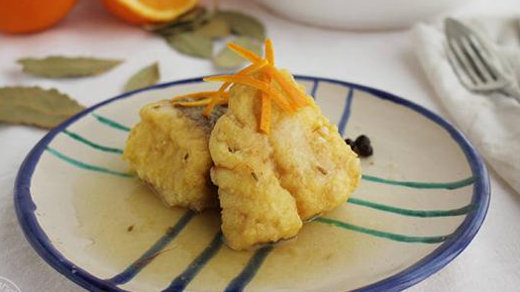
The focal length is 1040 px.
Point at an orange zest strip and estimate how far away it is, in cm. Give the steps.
Pixel: (256, 86)
Edge pixels: (206, 77), (294, 109)
Size in the image = sqrt((294 - 206)**2 + (109 - 77)**2) = 94 px
True size ~ 4.0 cm
Distance from the camera = focal length * true size / size in the image = 1040 * 4.0 / 94 = 44.3 cm
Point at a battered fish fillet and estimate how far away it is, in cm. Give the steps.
Pixel: (276, 169)
Edge pixels: (223, 219), (328, 122)
Size in the image = sqrt((328 - 223)**2 + (219 - 122)**2) = 143 px
True size ~ 6.1 cm
Distance from the camera = focal length * true size / size in the image = 1040 * 6.1 / 143 = 44.4 cm
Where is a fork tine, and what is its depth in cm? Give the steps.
Pixel: (475, 59)
Edge pixels: (462, 38), (489, 81)
Size in the image = sqrt((489 - 462)**2 + (81 - 38)**2) = 51 px
True size ~ 3.1 cm
Distance from the camera = focal length * true size / size in the image = 1040 * 3.1 / 51 = 63.2 cm
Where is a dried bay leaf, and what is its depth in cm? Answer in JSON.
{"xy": [19, 105], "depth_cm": 58.7}
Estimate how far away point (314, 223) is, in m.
0.455
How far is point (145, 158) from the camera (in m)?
0.479
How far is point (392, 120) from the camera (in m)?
0.528
